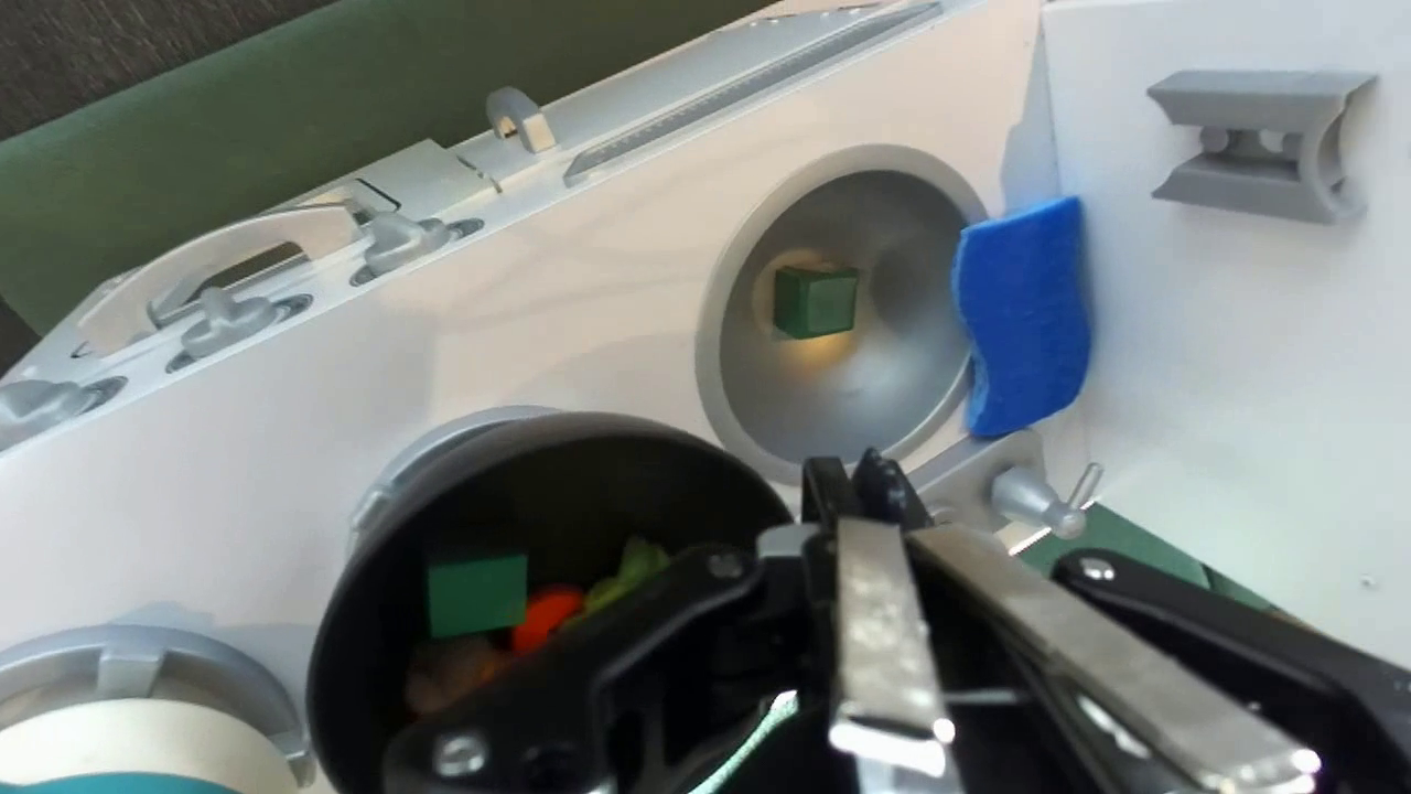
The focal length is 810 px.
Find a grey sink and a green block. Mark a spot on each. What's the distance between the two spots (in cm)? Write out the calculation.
Grey sink: pixel (849, 386), depth ≈ 43.4 cm
Green block: pixel (814, 302), depth ≈ 40.8 cm
Difference in the image plane ≈ 4.7 cm
Depth difference = 43.4 - 40.8 = 2.6 cm
Distance = sqrt(difference in the image plane^2 + depth difference^2) = sqrt(4.7^2 + 2.6^2) = 5.4 cm
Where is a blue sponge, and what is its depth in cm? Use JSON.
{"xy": [1023, 314], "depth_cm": 38.8}
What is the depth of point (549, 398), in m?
0.331
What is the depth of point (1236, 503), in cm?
38.4
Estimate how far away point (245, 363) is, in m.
0.280
